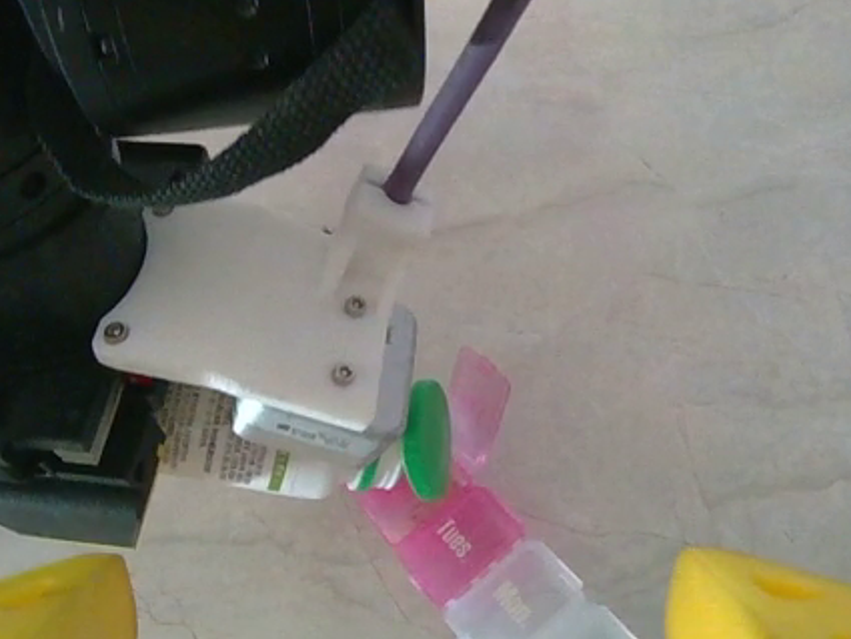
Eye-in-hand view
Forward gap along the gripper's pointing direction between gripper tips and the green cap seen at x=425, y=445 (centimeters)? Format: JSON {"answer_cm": 13.7}
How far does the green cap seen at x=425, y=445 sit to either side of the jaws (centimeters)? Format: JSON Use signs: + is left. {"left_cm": -1.1}
